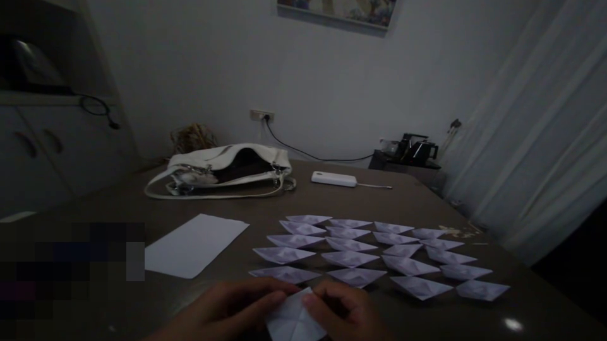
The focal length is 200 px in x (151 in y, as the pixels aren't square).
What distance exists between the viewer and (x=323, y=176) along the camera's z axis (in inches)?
25.82

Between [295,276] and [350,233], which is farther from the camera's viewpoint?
[350,233]

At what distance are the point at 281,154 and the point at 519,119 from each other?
1279 mm

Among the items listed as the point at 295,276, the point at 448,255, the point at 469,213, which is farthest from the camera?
the point at 469,213

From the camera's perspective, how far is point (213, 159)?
595 mm

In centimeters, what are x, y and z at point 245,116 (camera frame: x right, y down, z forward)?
(-35.5, -46.0, 143.2)

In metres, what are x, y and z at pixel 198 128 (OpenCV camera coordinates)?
(-0.596, -0.318, 1.330)

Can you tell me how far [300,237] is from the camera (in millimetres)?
343

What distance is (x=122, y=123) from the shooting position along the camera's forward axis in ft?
3.982

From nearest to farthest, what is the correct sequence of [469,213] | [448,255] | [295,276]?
1. [295,276]
2. [448,255]
3. [469,213]

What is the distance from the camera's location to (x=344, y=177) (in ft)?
2.157

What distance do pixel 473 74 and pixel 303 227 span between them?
1.719 m

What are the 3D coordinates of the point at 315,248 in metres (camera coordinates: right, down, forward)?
(0.021, 0.181, 0.332)

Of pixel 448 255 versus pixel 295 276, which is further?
pixel 448 255

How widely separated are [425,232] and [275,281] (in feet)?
1.134

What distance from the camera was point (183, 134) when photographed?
135.3cm

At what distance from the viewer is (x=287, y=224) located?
37.4 cm

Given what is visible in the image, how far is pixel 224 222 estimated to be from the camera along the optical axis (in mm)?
393

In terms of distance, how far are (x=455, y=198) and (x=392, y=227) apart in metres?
1.210

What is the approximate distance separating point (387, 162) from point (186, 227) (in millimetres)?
1161

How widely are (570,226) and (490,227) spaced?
30.6cm

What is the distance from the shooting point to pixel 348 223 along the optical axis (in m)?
0.396
